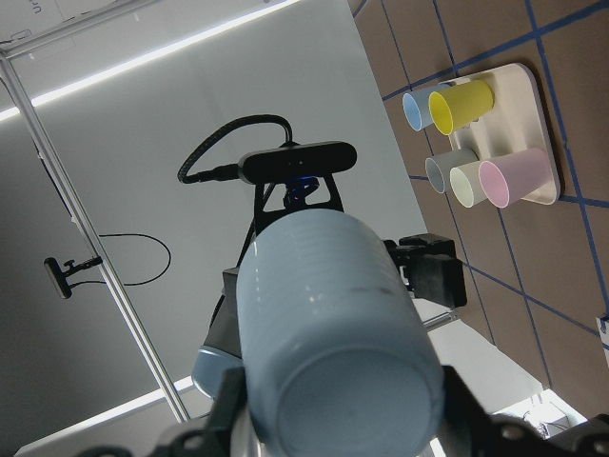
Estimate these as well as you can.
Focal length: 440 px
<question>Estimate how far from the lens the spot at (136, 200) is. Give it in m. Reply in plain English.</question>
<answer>The range from the camera to the spot at (136, 200) is 2.31m.</answer>
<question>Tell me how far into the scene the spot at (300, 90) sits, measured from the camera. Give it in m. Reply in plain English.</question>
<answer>The range from the camera to the spot at (300, 90) is 2.28m.</answer>
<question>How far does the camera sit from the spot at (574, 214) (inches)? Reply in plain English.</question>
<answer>The spot at (574, 214) has a depth from the camera of 26in.</answer>
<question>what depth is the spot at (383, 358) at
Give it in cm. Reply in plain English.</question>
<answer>Looking through the camera, the spot at (383, 358) is about 12cm away.</answer>
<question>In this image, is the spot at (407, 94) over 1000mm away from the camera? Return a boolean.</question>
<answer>false</answer>
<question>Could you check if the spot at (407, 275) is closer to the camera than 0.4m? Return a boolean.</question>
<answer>true</answer>
